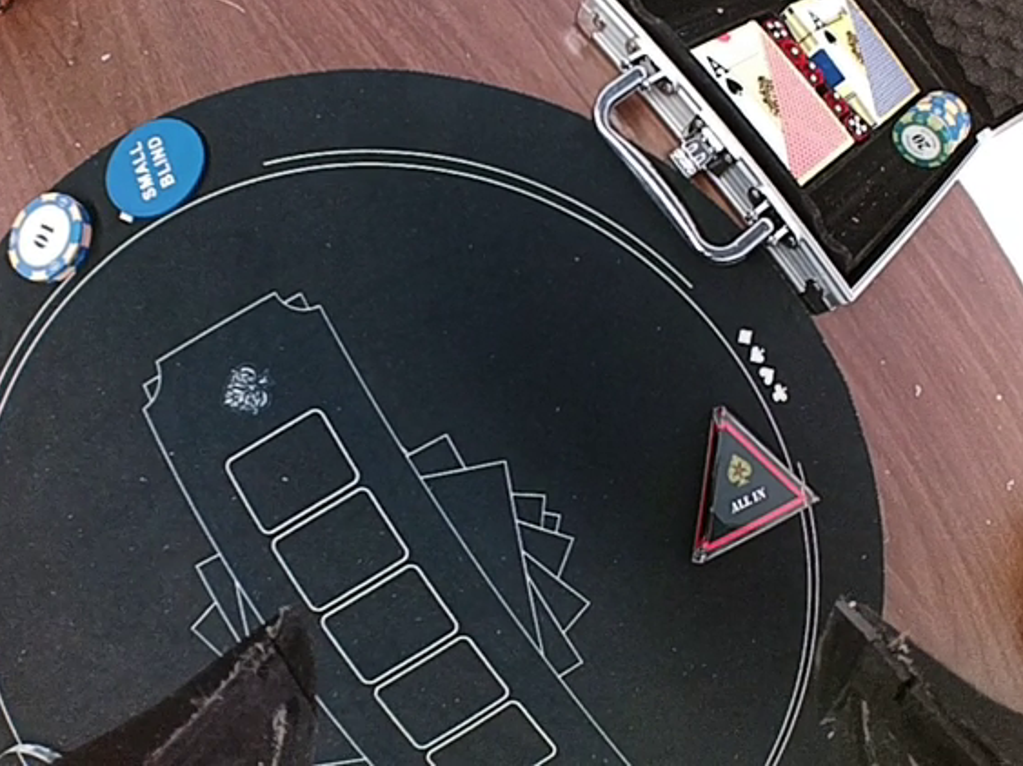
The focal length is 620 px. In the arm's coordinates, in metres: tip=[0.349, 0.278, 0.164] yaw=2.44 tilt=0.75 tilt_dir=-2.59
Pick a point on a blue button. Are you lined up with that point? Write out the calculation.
Blue button: pixel (157, 166)
Where the gripper would land if it went straight down: (466, 568)
Offset right in the image ≈ -0.147 m
Offset up in the image ≈ 0.159 m
Image right, in the arm's axes = (cos(yaw), sin(yaw)) = (cos(2.44), sin(2.44)) = (-0.764, 0.645)
Image up, in the arm's axes = (-sin(yaw), cos(yaw)) = (-0.645, -0.764)
Move = offset right × image right + offset up × image up = -0.147 × (-0.764, 0.645) + 0.159 × (-0.645, -0.764) = (0.010, -0.216) m
Goal = tip + move = (0.349, 0.278) + (0.010, -0.216) = (0.359, 0.062) m
Length of the move = √(0.010² + (-0.216)²) = 0.216 m
Lined up (within 0.02 m)? 0.216 ≥ 0.02, so no
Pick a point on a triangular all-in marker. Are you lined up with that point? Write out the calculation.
Triangular all-in marker: pixel (754, 492)
Where the gripper would land if it went straight down: (466, 568)
Offset right in the image ≈ 0.128 m
Offset up in the image ≈ 0.028 m
Image right, in the arm's axes = (cos(yaw), sin(yaw)) = (cos(2.44), sin(2.44)) = (-0.764, 0.645)
Image up, in the arm's axes = (-sin(yaw), cos(yaw)) = (-0.645, -0.764)
Move = offset right × image right + offset up × image up = 0.128 × (-0.764, 0.645) + 0.028 × (-0.645, -0.764) = (-0.116, 0.061) m
Goal = tip + move = (0.349, 0.278) + (-0.116, 0.061) = (0.233, 0.339) m
Length of the move = √((-0.116)² + 0.061²) = 0.131 m
Lined up (within 0.02 m)? 0.131 ≥ 0.02, so no
